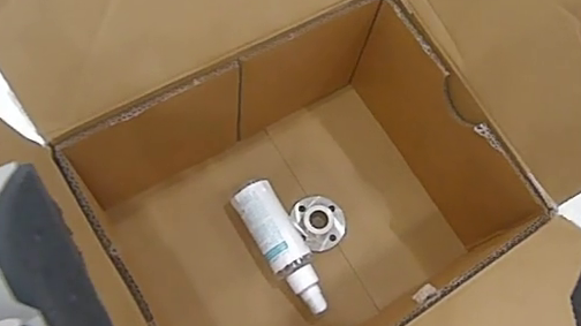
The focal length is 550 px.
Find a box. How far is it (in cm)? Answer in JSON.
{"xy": [201, 38], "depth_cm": 40.5}
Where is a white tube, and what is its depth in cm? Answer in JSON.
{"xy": [257, 203], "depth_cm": 50.5}
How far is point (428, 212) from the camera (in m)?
0.58
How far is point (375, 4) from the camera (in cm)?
48.1
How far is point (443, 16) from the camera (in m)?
0.46
